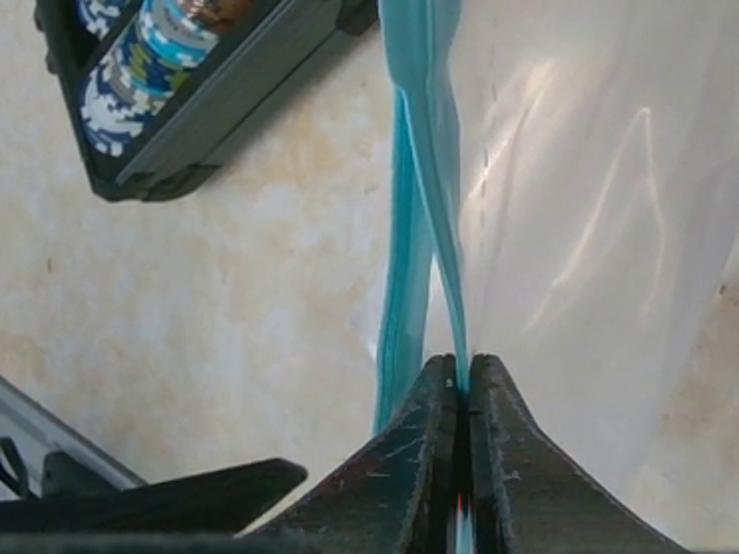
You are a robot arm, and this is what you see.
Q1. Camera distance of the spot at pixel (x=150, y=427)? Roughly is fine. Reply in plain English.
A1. Along the camera's viewing axis, the spot at pixel (x=150, y=427) is 0.52 metres out.

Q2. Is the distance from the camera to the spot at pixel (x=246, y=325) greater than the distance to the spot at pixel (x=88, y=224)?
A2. no

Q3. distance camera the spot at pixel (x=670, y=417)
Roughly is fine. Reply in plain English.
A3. The spot at pixel (x=670, y=417) appears at a camera distance of 0.28 metres.

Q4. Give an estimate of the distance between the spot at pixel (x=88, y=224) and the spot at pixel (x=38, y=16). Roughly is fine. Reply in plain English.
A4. Measured point to point, the spot at pixel (x=88, y=224) and the spot at pixel (x=38, y=16) are 0.13 metres apart.

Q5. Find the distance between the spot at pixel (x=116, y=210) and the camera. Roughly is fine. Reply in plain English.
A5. Looking through the camera, the spot at pixel (x=116, y=210) is about 0.53 metres away.

